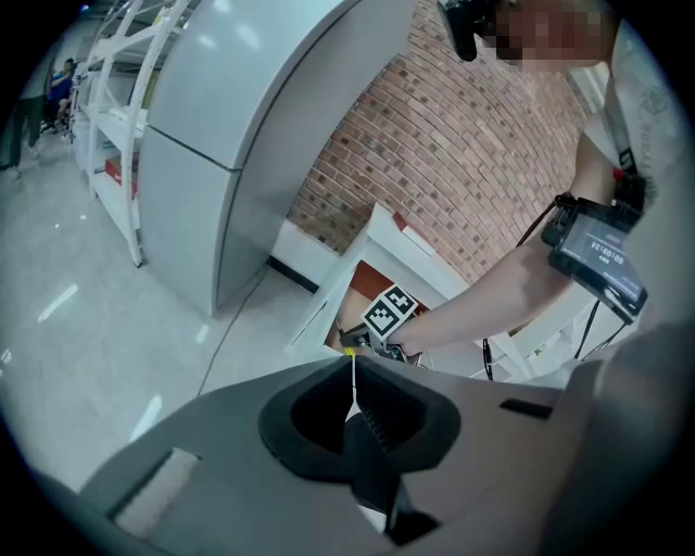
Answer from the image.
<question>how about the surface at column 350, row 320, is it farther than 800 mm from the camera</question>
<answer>no</answer>
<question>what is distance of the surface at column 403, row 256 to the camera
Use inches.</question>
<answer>14.4 in</answer>
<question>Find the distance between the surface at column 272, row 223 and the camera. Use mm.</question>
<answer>754 mm</answer>
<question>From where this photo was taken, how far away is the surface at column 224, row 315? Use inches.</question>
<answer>27.1 in</answer>
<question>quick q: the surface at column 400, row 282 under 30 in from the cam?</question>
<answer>yes</answer>
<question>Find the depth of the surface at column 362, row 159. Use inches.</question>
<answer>29.1 in</answer>
